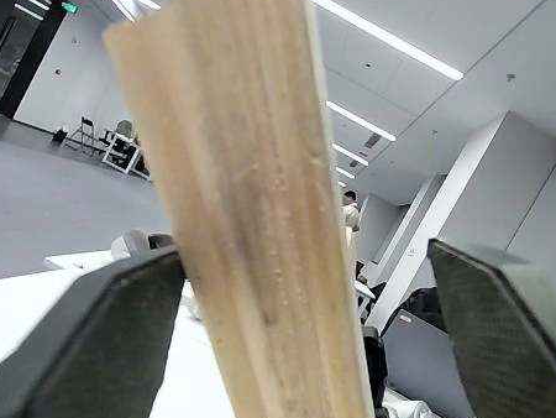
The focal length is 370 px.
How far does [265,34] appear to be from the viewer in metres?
0.077

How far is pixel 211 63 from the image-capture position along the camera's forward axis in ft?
0.260

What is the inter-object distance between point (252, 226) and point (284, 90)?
3.0 centimetres

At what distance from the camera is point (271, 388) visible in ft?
0.306

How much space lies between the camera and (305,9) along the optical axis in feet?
0.251

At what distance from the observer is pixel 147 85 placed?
0.275ft

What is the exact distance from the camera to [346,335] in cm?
9.0

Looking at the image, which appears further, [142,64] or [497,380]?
[142,64]

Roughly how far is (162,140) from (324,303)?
52 millimetres

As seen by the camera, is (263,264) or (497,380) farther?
(263,264)

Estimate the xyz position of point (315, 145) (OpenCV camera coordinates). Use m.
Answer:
(0.008, -0.014, 0.082)

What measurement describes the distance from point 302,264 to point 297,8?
53 mm

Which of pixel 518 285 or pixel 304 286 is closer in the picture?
pixel 518 285

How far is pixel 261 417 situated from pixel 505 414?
0.060 meters

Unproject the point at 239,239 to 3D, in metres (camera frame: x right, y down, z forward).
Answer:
(-0.009, 0.007, 0.085)

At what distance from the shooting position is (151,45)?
82 millimetres

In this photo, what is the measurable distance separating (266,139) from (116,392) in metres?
0.057

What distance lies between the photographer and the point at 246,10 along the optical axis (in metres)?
0.077

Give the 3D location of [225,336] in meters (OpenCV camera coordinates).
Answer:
(-0.013, 0.033, 0.093)

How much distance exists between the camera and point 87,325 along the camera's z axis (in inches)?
2.42
